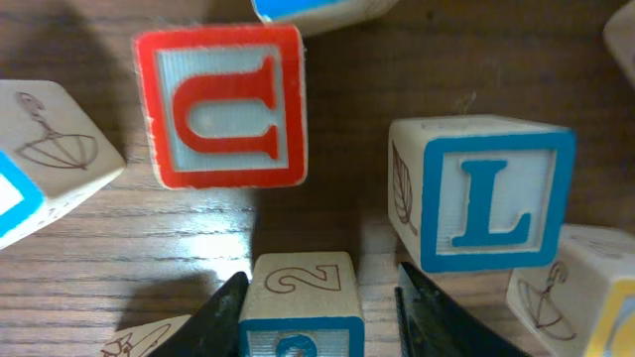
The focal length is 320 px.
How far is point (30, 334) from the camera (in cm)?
10.9
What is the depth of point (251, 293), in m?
0.08
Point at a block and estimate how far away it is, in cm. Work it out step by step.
Position in the image: (221, 72)
Edges: (218, 27), (224, 187)
Apparent size = √((224 - 218)² + (187 - 27)²) = 160 px
Real size ≈ 2.9 cm
Distance = focal length × real size / apparent size = 320 × 2.9 / 160 = 5.8 cm
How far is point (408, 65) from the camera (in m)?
0.09
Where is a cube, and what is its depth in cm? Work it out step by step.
Position in the image: (301, 315)
Edges: (244, 304), (359, 304)
Apparent size = 359 - 244 = 115 px
Real size ≈ 2.8 cm
Distance = focal length × real size / apparent size = 320 × 2.8 / 115 = 7.8 cm
